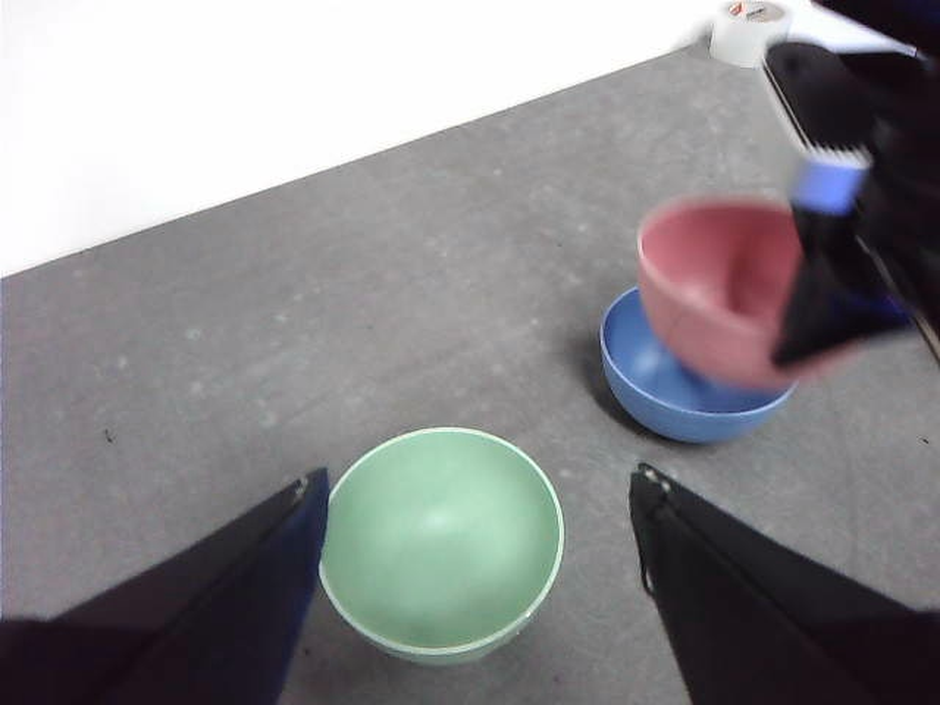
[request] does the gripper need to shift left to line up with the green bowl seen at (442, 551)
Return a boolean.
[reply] True
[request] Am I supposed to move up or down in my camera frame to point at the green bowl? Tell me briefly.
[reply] Down, toward the green bowl.
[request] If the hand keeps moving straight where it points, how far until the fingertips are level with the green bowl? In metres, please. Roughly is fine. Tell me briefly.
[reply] Looks like 0.27 metres.
